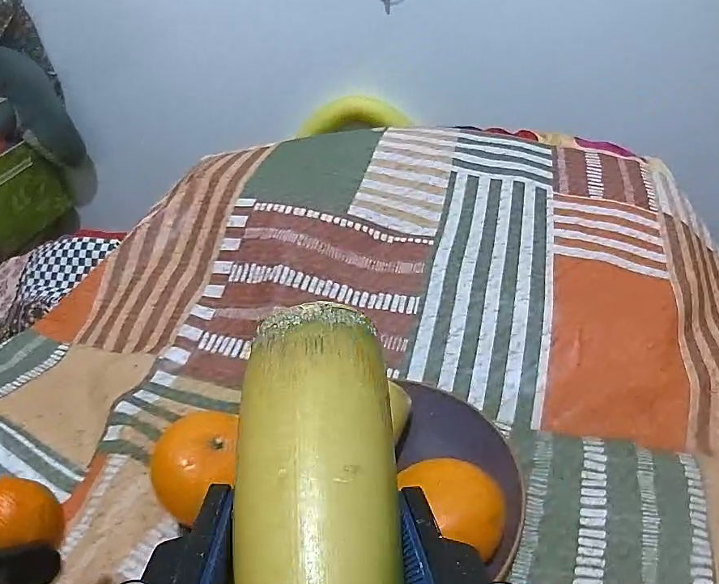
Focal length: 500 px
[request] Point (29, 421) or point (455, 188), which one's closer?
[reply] Point (29, 421).
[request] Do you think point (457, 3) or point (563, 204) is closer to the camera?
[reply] Point (563, 204).
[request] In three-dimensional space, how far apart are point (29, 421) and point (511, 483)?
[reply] Approximately 35.3 cm.
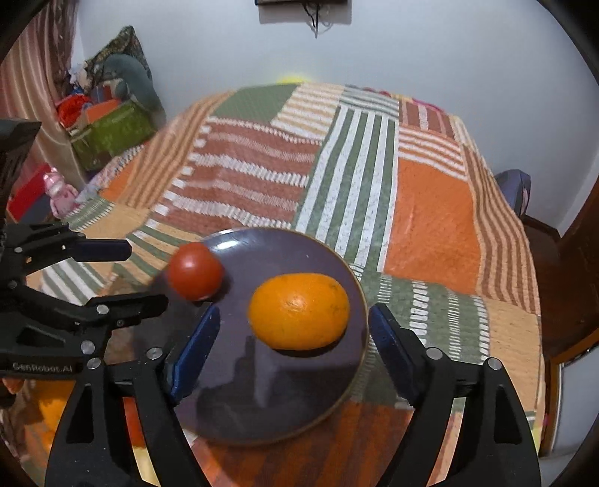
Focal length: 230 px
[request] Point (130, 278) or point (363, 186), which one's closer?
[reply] Point (130, 278).
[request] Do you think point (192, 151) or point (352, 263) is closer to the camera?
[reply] Point (352, 263).
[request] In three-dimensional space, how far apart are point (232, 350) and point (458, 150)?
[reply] Approximately 42.0 cm.
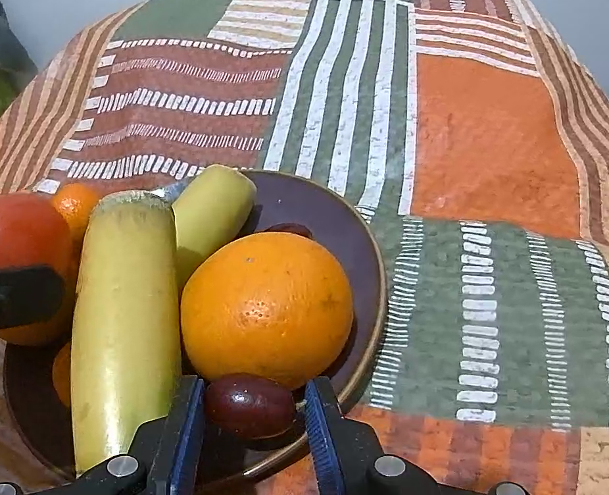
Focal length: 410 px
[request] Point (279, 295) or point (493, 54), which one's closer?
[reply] Point (279, 295).
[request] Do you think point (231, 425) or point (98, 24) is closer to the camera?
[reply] Point (231, 425).
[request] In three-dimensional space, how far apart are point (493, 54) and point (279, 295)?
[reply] Approximately 32.3 cm.
